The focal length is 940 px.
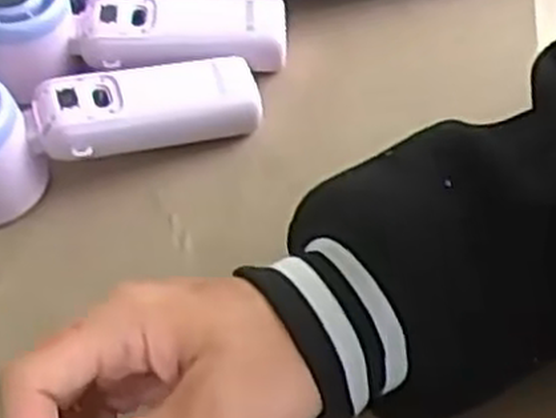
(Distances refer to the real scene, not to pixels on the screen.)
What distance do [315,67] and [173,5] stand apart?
3.19 inches

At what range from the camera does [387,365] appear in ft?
1.108

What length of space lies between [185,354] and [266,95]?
219mm

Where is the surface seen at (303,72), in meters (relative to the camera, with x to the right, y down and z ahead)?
(0.014, -0.073, 0.508)

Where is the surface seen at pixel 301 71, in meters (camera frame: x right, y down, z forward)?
(0.013, -0.073, 0.508)

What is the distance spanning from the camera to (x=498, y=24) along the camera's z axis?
52.6cm

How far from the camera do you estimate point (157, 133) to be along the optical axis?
1.531 feet

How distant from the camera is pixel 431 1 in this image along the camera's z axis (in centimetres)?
53.4

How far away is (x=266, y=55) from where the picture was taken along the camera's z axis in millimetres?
501

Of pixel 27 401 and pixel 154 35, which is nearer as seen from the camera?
pixel 27 401

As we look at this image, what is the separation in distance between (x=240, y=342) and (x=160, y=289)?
3.2cm

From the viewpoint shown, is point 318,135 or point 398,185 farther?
point 318,135

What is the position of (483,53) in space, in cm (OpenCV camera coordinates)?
(11.2, -8.4, 51.4)

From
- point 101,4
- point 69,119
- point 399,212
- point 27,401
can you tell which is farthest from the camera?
point 101,4

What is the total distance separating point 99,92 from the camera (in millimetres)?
465

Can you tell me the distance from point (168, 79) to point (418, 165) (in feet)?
0.559

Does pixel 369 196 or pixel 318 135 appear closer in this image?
pixel 369 196

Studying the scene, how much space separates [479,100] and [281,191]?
0.119 metres

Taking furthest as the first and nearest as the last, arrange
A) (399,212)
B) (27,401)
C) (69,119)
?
(69,119)
(399,212)
(27,401)

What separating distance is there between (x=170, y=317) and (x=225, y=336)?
0.062 ft

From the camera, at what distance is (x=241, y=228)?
1.509 feet

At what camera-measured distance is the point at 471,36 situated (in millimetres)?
521

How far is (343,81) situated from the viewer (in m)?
0.507
